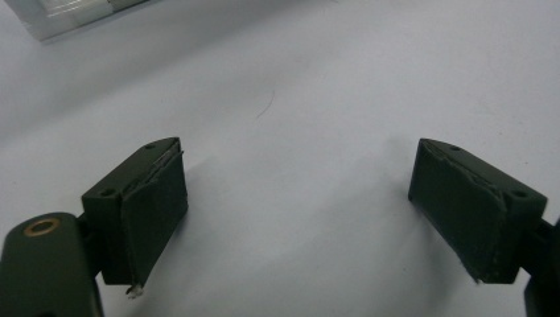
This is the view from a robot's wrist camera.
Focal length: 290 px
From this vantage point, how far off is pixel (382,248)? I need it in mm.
96

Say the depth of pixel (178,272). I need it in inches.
3.6

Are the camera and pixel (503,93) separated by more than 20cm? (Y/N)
N

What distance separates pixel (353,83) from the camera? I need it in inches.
4.9

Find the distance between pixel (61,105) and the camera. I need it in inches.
4.6

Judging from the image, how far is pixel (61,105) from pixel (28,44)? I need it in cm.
4.1

